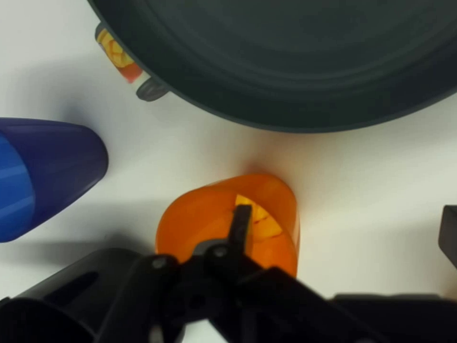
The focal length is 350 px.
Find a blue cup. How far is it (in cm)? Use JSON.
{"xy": [40, 161], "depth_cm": 20.7}
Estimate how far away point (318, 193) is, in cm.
24.5
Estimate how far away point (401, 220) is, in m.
0.236
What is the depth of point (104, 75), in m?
0.260
